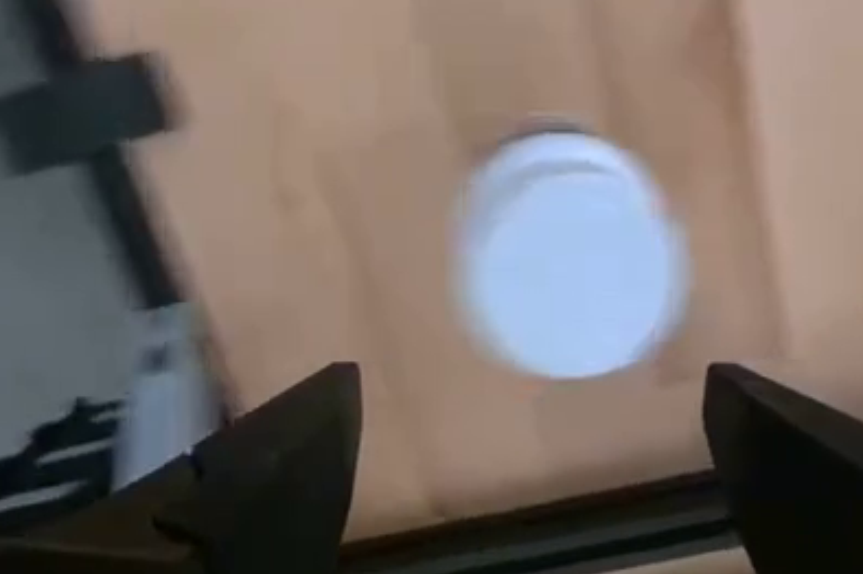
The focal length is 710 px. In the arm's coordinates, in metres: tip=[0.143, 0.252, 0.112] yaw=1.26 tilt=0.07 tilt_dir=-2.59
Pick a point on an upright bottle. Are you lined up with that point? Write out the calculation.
Upright bottle: pixel (570, 263)
Going straight down, the gripper lands at: (537, 310)
Gap right in the image ≈ 0.005 m
Gap up in the image ≈ 0.009 m
Image right, in the arm's axes = (cos(yaw), sin(yaw)) = (cos(1.26), sin(1.26)) = (0.306, 0.952)
Image up, in the arm's axes = (-sin(yaw), cos(yaw)) = (-0.952, 0.306)
Move = gap right × image right + gap up × image up = 0.005 × (0.306, 0.952) + 0.009 × (-0.952, 0.306) = (-0.007, 0.008) m
Target = tip + move = (0.143, 0.252) + (-0.007, 0.008) = (0.136, 0.260) m
Distance to move = √((-0.007)² + 0.008²) = 0.011 m
Lined up (within 0.02 m)? 0.011 < 0.02, so yes
